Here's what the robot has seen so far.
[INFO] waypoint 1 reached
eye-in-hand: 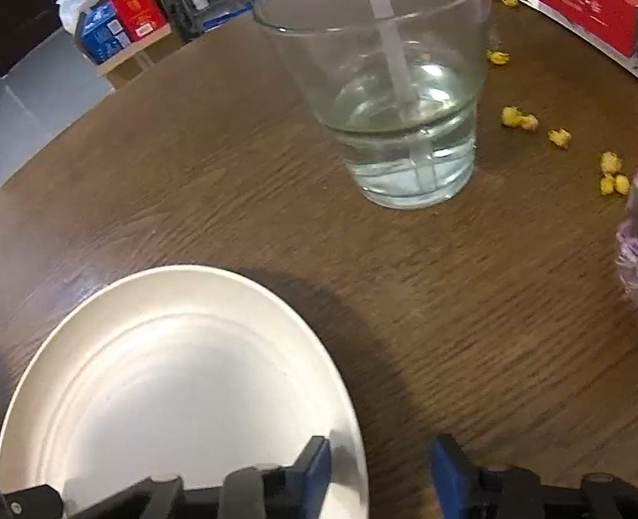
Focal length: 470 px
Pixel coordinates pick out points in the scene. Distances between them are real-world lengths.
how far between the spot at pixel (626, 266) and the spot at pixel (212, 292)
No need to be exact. 173 mm
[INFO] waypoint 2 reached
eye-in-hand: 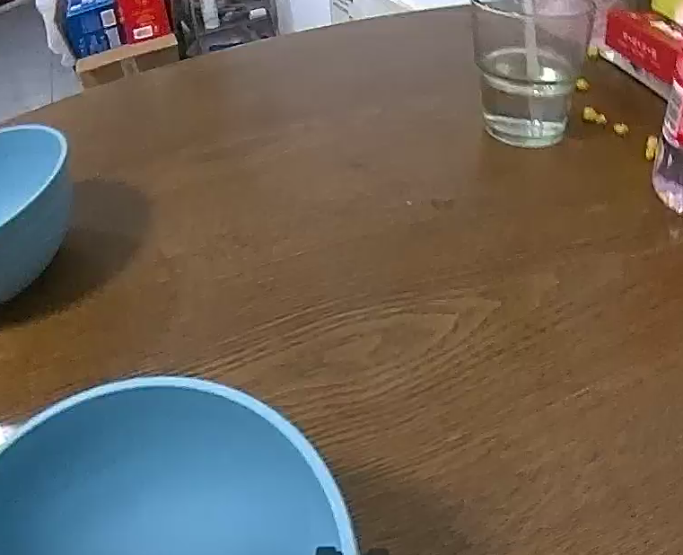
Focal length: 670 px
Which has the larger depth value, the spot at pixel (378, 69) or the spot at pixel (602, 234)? The spot at pixel (378, 69)
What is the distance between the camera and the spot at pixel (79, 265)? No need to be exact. 410 mm
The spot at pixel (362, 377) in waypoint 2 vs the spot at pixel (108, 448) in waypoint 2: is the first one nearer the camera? No
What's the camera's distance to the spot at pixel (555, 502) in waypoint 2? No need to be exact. 261 mm
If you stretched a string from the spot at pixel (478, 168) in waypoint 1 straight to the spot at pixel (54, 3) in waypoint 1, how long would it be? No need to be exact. 4766 mm
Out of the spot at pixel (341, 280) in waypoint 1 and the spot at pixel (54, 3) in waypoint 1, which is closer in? The spot at pixel (341, 280) in waypoint 1
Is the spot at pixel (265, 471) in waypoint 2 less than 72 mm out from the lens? No
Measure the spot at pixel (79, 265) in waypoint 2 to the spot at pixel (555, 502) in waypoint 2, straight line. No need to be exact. 317 mm
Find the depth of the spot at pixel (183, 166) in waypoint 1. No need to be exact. 299 mm
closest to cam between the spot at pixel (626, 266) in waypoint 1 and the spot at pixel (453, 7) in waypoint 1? The spot at pixel (453, 7) in waypoint 1
